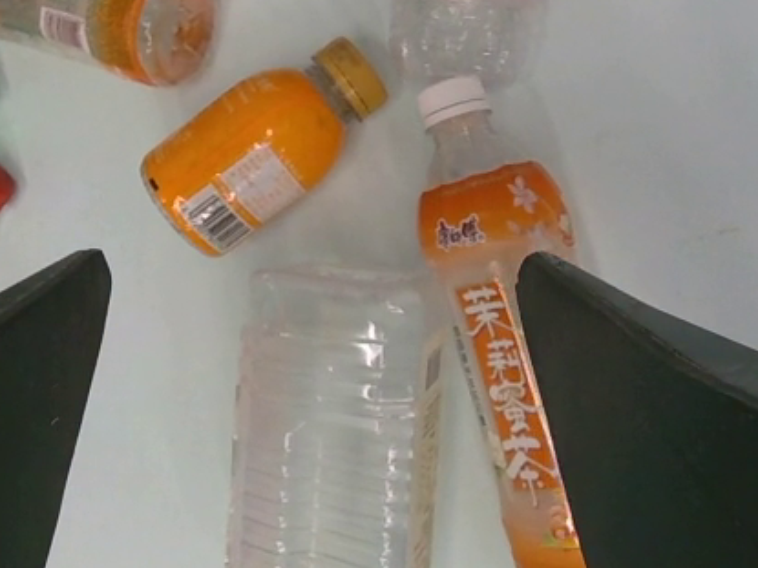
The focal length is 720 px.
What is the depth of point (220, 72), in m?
0.403
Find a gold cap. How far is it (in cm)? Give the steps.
Position in the image: (351, 72)
Endpoints: (329, 45), (379, 109)
Apparent size = √((379 - 329)² + (109 - 45)²) = 81 px
Physical size ≈ 3.8 cm
Depth = focal length × physical size / apparent size = 720 × 3.8 / 81 = 33.8 cm
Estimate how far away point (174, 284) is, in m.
0.410
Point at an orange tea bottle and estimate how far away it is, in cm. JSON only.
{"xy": [132, 17], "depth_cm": 35.0}
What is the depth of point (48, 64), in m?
0.451
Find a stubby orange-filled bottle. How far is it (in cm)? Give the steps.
Position in the image: (265, 143)
Endpoints: (171, 219), (368, 61)
Apparent size = √((368 - 171)² + (219 - 61)²) = 253 px
Physical size ≈ 11.6 cm
Depth = focal length × physical size / apparent size = 720 × 11.6 / 253 = 33.0 cm
